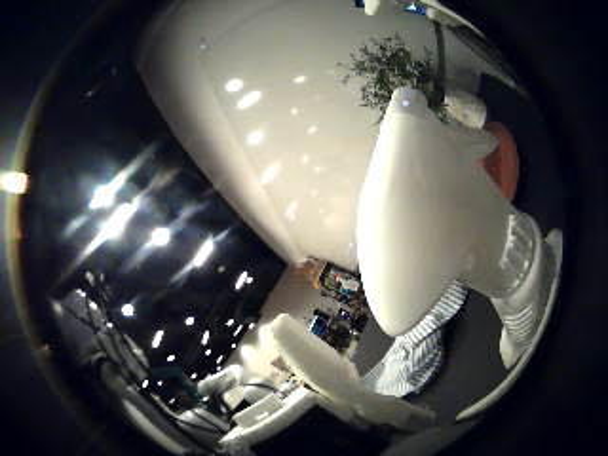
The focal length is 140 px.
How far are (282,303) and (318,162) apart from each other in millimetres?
5119

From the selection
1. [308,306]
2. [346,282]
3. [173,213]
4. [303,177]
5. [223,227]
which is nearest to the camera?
[303,177]

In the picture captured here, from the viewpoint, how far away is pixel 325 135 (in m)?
0.746

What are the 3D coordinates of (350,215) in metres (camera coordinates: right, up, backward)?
(0.410, 0.080, -1.214)

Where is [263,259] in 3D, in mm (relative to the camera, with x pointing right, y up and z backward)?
(-1314, -1139, -4638)

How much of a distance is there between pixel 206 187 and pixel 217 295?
2.933 m

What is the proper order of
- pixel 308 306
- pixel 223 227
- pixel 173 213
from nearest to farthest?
pixel 173 213, pixel 223 227, pixel 308 306

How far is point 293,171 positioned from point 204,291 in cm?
389.5

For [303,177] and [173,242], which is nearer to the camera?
[303,177]

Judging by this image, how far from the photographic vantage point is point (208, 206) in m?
2.947

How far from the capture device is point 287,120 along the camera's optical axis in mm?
765

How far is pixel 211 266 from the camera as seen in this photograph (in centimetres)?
325.3

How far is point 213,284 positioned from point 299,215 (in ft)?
11.072

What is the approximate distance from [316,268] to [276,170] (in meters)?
1.896

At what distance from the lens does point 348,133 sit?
2.197 feet

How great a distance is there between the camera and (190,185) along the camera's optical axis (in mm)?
2527

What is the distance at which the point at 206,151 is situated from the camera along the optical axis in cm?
192.3

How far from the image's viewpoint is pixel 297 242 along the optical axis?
234.5 cm

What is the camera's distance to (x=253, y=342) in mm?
4362

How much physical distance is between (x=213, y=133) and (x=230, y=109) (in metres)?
1.013

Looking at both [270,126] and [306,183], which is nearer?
[270,126]

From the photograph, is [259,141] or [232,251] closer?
[259,141]

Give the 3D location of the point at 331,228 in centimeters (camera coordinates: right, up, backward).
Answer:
(30.6, -4.3, -153.0)
